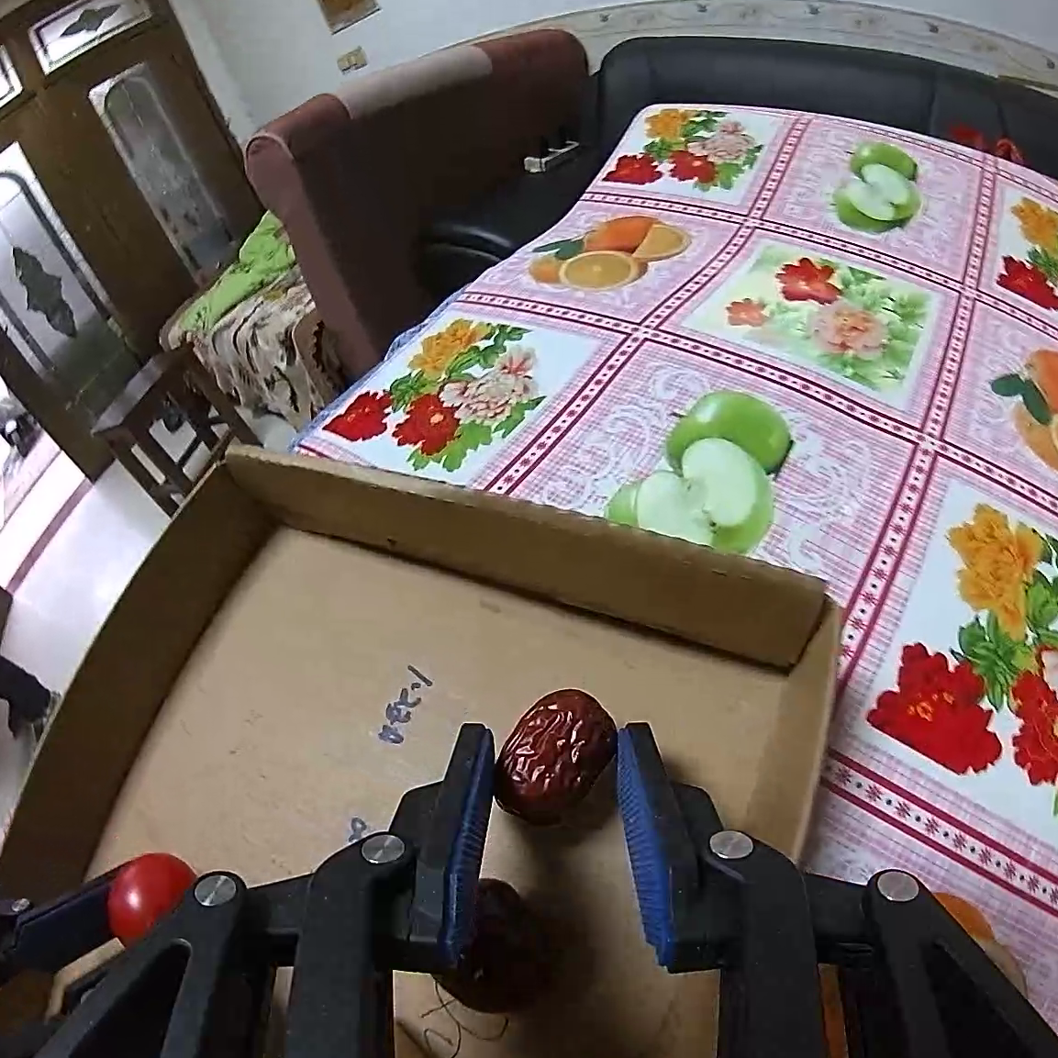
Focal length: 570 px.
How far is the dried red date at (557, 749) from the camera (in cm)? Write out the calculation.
Real size ≈ 3.1 cm
Edge pixels: (510, 812), (595, 699)
Size in pixels = √((595 - 510)² + (812 - 699)²) = 141 px
Depth = focal length × real size / size in pixels = 570 × 3.1 / 141 = 12.5 cm
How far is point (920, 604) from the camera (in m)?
0.137
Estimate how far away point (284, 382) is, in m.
1.454
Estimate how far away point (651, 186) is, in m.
0.276
